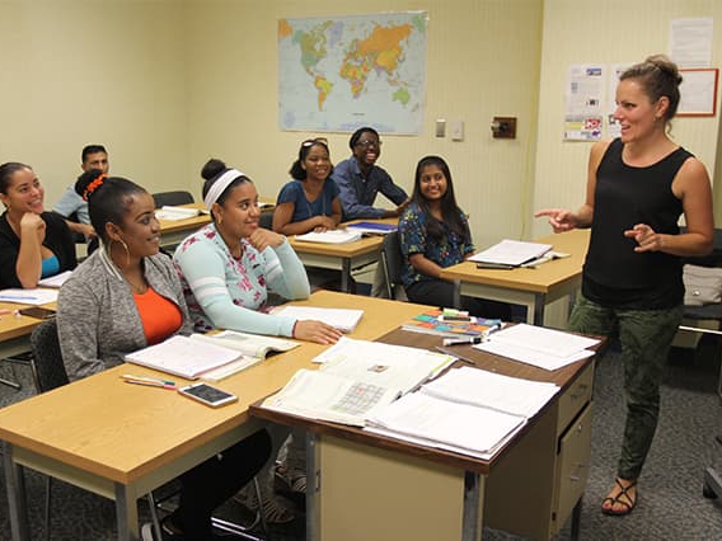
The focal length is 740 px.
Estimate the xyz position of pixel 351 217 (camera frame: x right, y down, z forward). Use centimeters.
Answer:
(-6, -34, 485)

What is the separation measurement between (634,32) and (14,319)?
3671 mm

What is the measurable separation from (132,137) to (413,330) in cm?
458

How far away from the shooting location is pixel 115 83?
6.03 metres

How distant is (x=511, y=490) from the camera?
2124mm

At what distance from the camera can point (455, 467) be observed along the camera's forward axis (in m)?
1.54

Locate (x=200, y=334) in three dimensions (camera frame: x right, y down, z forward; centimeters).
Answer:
(-51, 20, 235)

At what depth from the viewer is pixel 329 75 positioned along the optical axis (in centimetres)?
584

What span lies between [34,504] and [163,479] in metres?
1.37

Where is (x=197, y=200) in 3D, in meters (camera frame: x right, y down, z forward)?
(-1.50, -0.65, 6.79)

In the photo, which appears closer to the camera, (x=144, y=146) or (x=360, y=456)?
(x=360, y=456)

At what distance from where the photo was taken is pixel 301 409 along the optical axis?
1743mm

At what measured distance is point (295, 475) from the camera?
269 cm

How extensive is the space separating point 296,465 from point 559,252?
176cm

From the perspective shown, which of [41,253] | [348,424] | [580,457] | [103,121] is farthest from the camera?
[103,121]

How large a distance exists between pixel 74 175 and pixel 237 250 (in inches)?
146

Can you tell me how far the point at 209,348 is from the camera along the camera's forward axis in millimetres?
2135

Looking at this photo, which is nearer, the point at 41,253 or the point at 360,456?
the point at 360,456

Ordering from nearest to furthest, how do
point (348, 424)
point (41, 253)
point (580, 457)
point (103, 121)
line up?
point (348, 424) < point (580, 457) < point (41, 253) < point (103, 121)

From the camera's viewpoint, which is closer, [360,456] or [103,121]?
[360,456]

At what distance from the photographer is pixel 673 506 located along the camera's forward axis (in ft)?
8.91

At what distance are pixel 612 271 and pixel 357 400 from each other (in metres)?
1.12

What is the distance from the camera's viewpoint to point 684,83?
4.22 m
